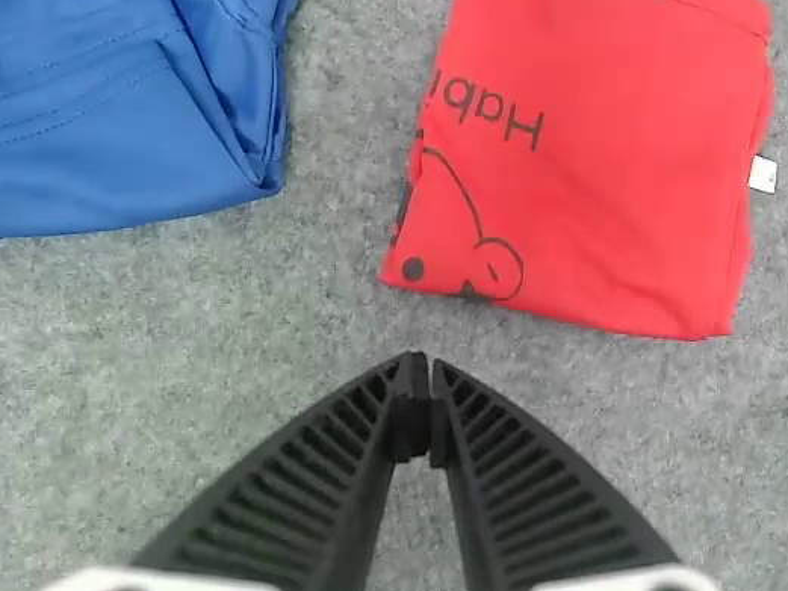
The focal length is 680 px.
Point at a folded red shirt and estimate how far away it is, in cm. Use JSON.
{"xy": [596, 171], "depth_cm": 29.4}
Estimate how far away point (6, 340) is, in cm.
25.7
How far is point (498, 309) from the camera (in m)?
0.298
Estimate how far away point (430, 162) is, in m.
0.280
